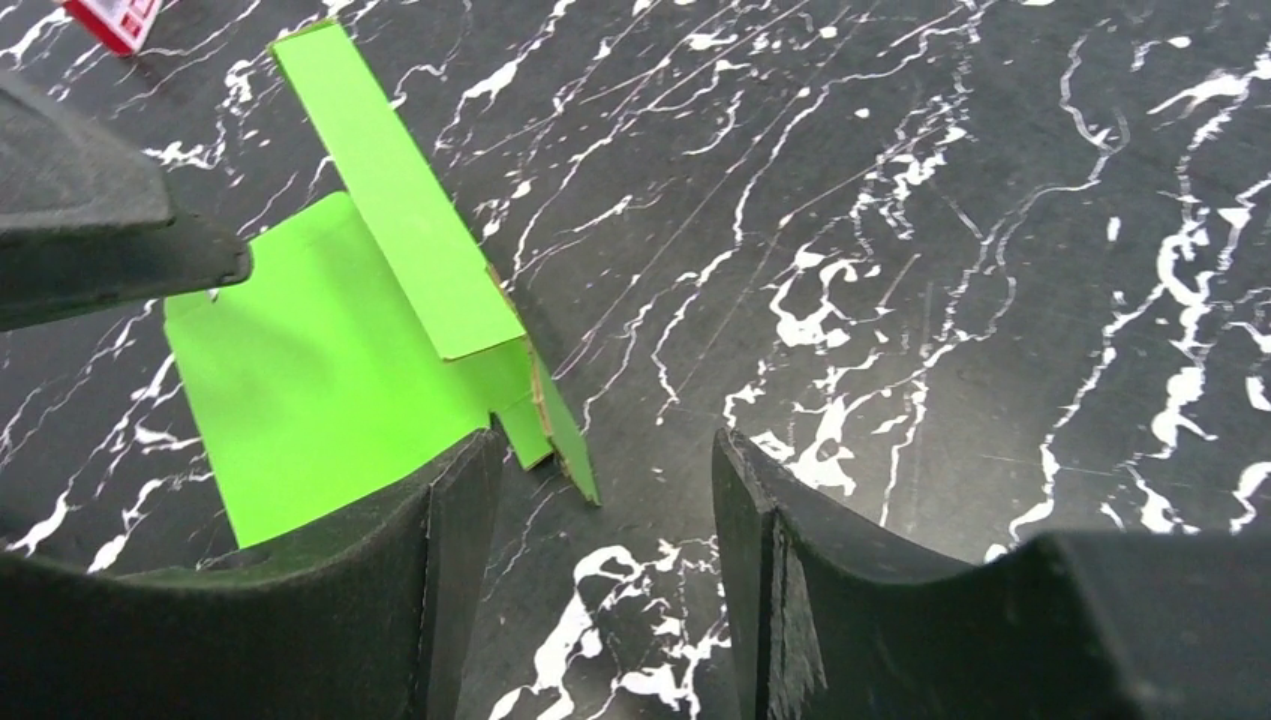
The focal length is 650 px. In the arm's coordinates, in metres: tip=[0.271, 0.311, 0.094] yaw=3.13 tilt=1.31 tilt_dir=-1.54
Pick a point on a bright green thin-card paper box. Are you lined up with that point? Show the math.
Bright green thin-card paper box: at (355, 359)
Where the gripper would land, going straight down: (653, 514)
Offset right in the picture ≈ -0.118 m
Offset up in the picture ≈ 0.068 m
Picture right, in the arm's axes = (cos(yaw), sin(yaw)) = (cos(3.13), sin(3.13)) = (-1.000, 0.012)
Picture up, in the arm's axes = (-sin(yaw), cos(yaw)) = (-0.012, -1.000)
Move = offset right · picture right + offset up · picture up = -0.118 · (-1.000, 0.012) + 0.068 · (-0.012, -1.000) = (0.117, -0.069) m
New position = tip + move = (0.271, 0.311) + (0.117, -0.069) = (0.388, 0.242) m
Length of the move = √(0.117² + (-0.069)²) = 0.136 m
Lined up (within 0.02 m)? 0.136 ≥ 0.02, so no
